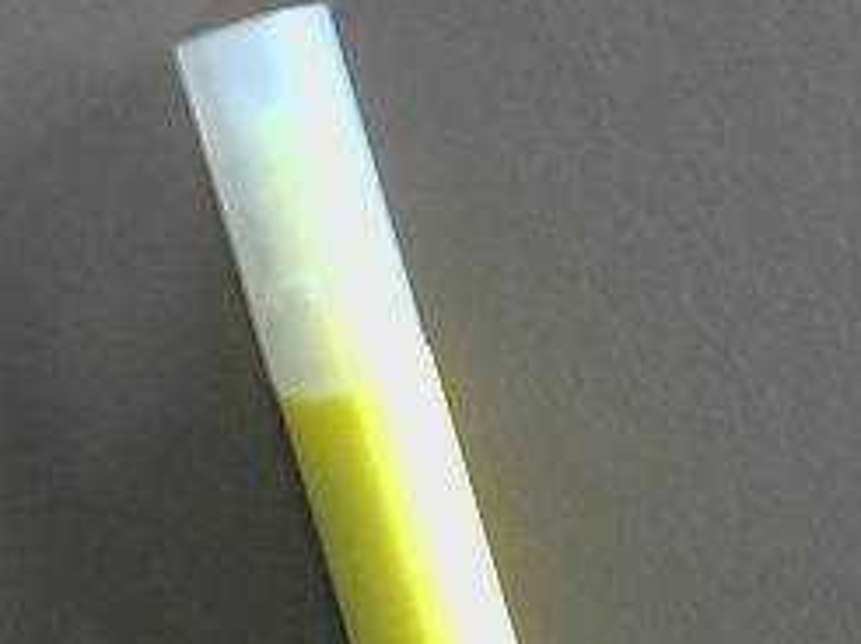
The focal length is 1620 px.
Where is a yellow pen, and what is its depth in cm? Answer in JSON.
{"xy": [393, 614], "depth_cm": 15.1}
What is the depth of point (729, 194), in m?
0.163
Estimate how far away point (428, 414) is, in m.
0.152
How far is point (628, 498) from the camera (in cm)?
16.3
